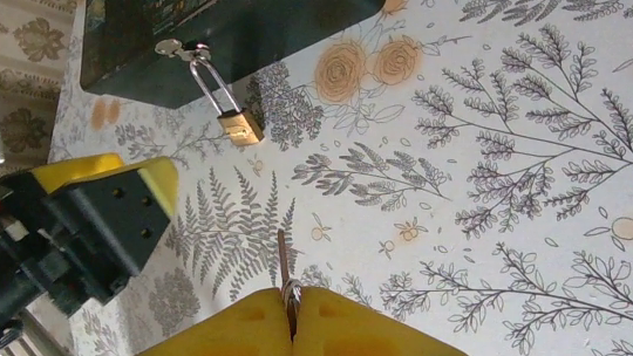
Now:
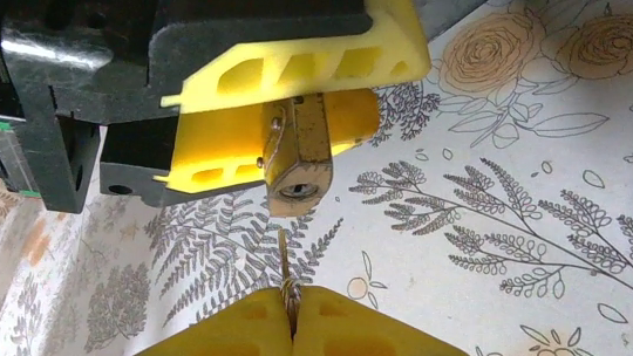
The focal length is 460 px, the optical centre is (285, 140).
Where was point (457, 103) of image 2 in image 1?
[333, 110]
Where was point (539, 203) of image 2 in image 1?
[386, 161]
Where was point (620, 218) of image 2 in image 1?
[419, 159]
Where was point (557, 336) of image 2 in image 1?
[409, 224]
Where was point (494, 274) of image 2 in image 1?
[377, 204]
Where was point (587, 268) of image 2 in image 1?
[412, 188]
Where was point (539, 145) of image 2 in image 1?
[379, 128]
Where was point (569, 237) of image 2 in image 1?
[402, 175]
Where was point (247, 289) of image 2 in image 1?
[256, 257]
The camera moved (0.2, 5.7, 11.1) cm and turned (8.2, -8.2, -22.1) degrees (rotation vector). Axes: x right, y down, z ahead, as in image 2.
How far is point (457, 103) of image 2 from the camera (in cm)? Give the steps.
Match in image 1: (333, 110)
Lens distortion: small
With the camera's turn undone = (333, 110) rotated by (-8.2, 8.2, 22.1) degrees = (395, 208)
Disparity in y = 208 − 103 = 105 px
Pixels from centre = 208 − 140 = 68 px
Depth = (focal length × move down − pixels from centre × move ahead) ÷ disparity = (460 × 5.7 − 68 × 11.1) ÷ 105 = (2622 − 754.8) ÷ 105 = 1867.2 ÷ 105 = 17.8 cm
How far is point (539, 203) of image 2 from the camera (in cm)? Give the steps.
Match in image 1: (386, 161)
Lens distortion: small
With the camera's turn undone = (386, 161) rotated by (-8.2, 8.2, 22.1) degrees = (430, 281)
Disparity in x = 430 − 539 = -109 px
Pixels from centre = 430 − 285 = 145 px
Depth = (focal length × move right − pixels from centre × move ahead) ÷ disparity = (460 × 0.2 − 145 × 11.1) ÷ (-109) = (92 − 1609.5) ÷ (-109) = -1517.5 ÷ (-109) = 13.9 cm
